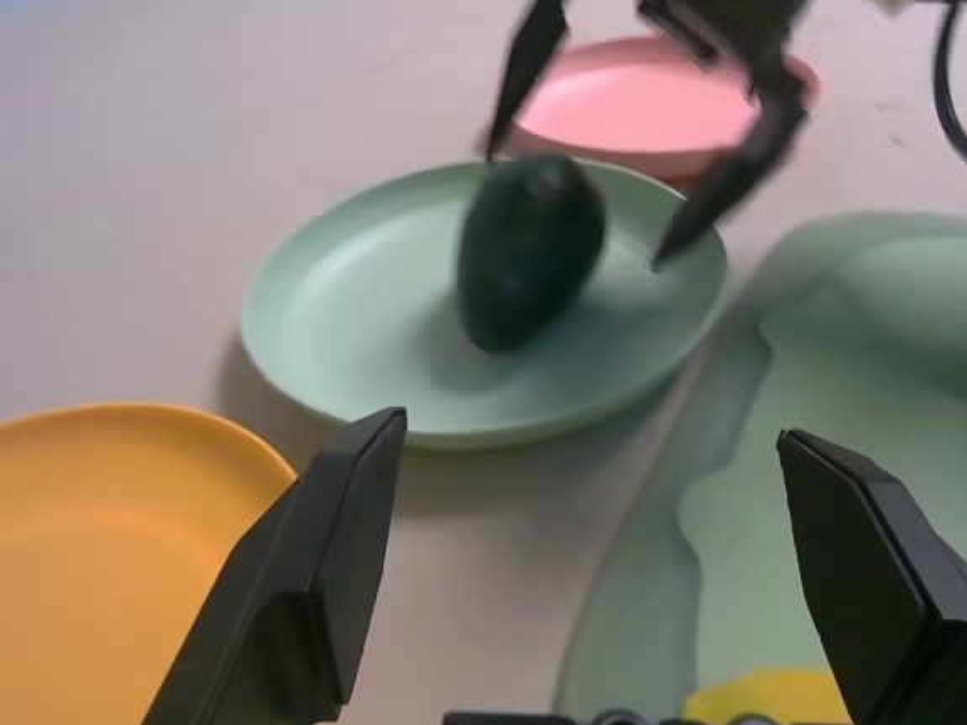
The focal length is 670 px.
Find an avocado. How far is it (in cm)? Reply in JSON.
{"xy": [530, 254], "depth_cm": 23.7}
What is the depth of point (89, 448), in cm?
23.9
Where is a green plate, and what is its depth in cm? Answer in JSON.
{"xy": [303, 318], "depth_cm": 27.6}
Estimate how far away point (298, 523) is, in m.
0.09
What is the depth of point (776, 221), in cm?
31.4
